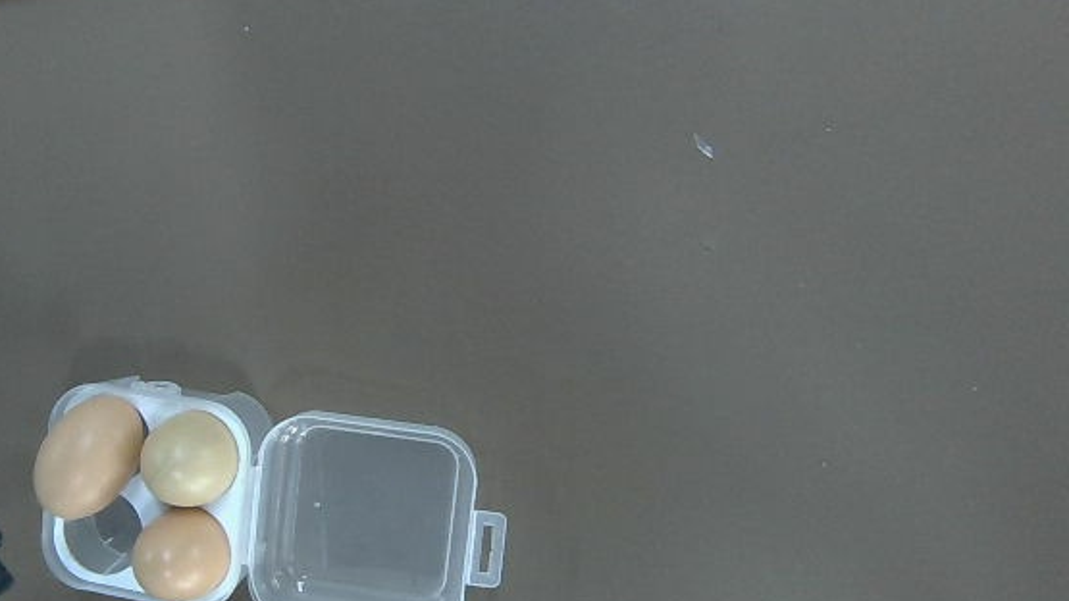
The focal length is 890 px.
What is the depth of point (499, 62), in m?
0.409
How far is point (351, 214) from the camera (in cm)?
42.9
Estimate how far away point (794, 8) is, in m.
0.384
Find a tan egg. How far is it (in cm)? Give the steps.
Location: (87, 463)
Opposite edges: (52, 428), (124, 486)
Size in the image = √((124 - 52)² + (486 - 428)²) = 92 px
Real size ≈ 4.2 cm
Depth = focal length × real size / size in the image = 890 × 4.2 / 92 = 40.6 cm
